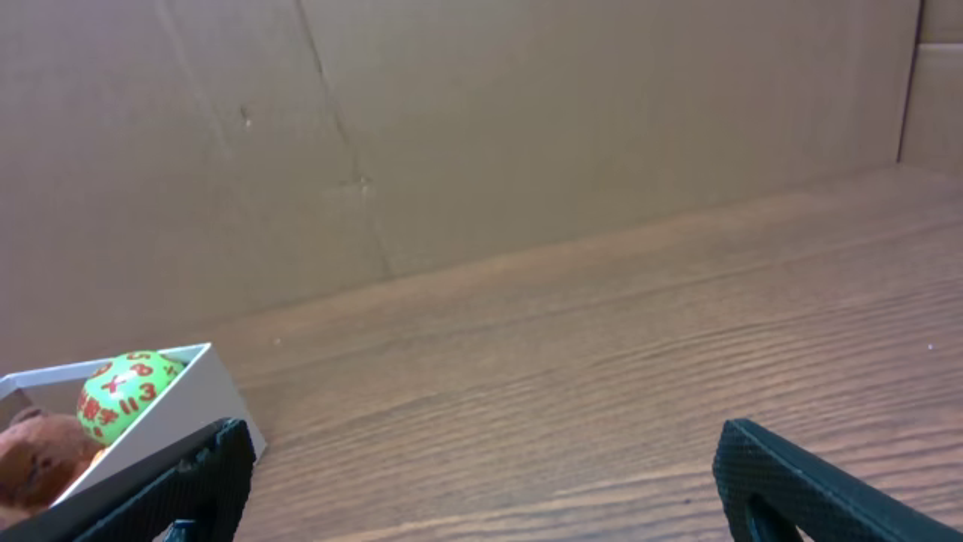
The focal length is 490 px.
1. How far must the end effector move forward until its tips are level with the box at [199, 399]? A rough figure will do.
8 inches
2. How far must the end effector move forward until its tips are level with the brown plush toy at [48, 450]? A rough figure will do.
6 inches
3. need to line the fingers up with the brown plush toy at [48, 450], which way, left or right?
left
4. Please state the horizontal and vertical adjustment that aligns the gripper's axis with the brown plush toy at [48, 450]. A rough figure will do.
left: 11 inches, then down: 7 inches
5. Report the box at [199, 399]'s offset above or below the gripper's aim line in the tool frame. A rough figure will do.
down: 6 inches
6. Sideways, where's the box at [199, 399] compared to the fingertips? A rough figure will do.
left: 8 inches
